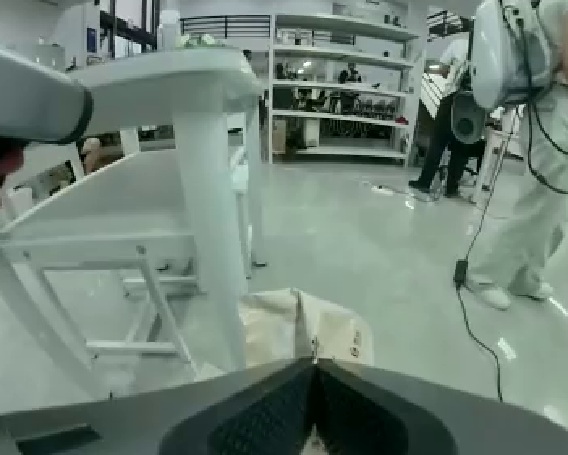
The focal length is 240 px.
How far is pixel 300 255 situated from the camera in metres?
1.279

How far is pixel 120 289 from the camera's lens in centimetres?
106.3

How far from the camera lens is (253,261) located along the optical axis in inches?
47.54

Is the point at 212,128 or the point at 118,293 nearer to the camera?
the point at 212,128

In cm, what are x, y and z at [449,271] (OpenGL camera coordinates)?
(86.9, -22.6, -109.9)

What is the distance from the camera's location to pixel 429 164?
7.220 feet

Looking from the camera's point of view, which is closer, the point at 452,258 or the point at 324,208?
the point at 452,258

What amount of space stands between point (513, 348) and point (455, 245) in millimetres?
814

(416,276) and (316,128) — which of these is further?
(316,128)

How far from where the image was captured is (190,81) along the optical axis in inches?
8.58

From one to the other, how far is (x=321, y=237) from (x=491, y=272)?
95.5cm

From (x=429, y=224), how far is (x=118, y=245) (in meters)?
1.806

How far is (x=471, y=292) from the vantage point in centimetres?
94.3

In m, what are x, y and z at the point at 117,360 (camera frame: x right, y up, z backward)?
(-0.607, -0.455, -0.727)

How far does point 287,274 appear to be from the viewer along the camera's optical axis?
3.730ft

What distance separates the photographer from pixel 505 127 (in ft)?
6.302

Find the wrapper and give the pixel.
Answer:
[292, 318]

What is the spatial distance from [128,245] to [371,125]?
398.1 centimetres
